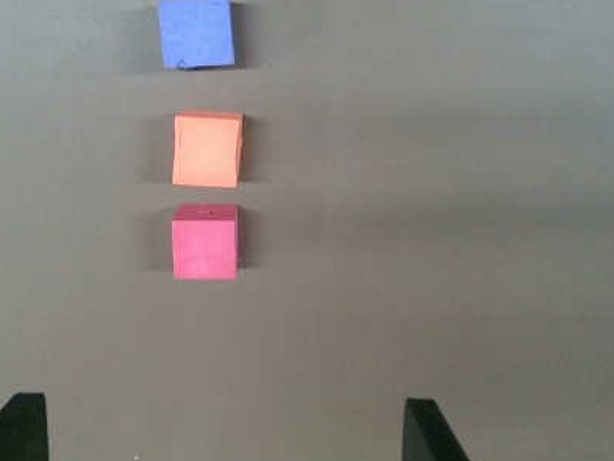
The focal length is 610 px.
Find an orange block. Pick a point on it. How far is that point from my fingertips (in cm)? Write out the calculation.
Where the fingertips would meet: at (226, 432), depth ≈ 16.4 cm
Orange block: at (208, 135), depth ≈ 55.4 cm
Forward = object depth - fingertip depth = 55.4 - 16.4 = 39.0 cm
Right of the fingertips ≈ -4.1 cm
Down from the fingertips ≈ -12.5 cm
Total distance = √(forward² + right² + down²) = √(39.0² + (-4.1)² + (-12.5)²) = 41.2 cm
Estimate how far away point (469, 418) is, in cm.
69.1
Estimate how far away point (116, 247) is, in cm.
64.0
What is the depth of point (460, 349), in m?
0.670
